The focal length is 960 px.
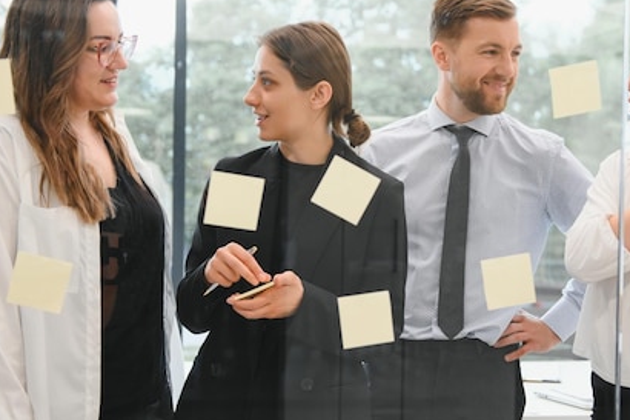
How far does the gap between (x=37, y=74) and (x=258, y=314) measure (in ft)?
2.19

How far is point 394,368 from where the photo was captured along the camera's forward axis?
2.14m

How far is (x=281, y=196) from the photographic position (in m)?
2.09

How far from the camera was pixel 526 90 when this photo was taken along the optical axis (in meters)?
2.19

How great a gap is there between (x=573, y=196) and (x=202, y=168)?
2.79ft

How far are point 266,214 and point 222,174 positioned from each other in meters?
0.14

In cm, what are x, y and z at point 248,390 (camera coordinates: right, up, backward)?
(-15, -40, -210)

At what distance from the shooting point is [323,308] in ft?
6.85

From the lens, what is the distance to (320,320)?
2092 millimetres

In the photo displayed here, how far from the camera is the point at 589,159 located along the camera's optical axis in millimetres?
2208

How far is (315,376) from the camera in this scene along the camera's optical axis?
2.12 meters

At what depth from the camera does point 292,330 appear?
2.09 m

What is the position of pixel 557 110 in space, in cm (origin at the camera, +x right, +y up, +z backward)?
(56, 23, -221)

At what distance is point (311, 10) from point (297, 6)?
0.03 m

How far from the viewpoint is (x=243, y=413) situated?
2.11 metres

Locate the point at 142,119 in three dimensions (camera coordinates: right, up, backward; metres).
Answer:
(-0.38, 0.20, -2.14)

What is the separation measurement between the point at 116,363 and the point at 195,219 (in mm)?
350

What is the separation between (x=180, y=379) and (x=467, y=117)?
0.86 meters
